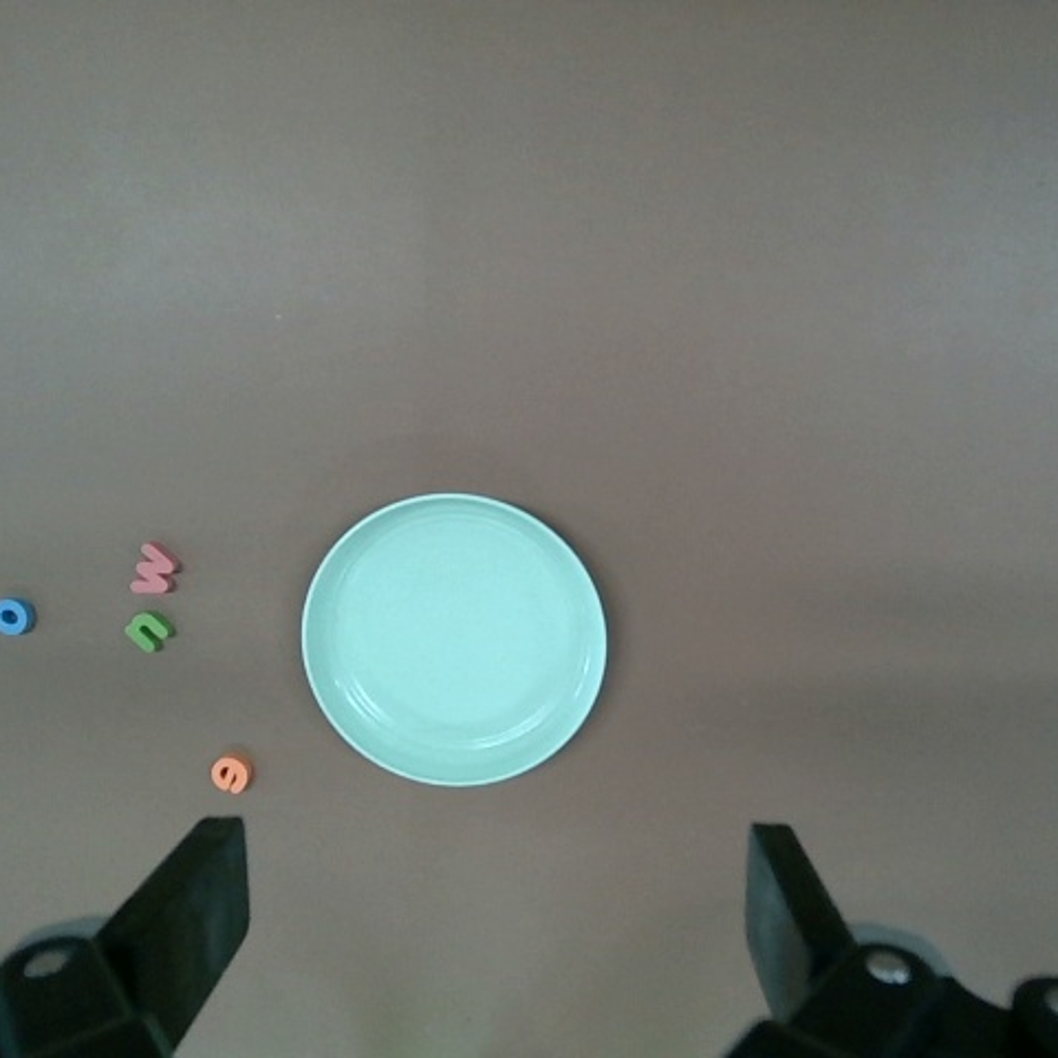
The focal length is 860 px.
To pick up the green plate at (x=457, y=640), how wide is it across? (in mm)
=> 199 mm.
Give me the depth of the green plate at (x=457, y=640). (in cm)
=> 57.6 cm.
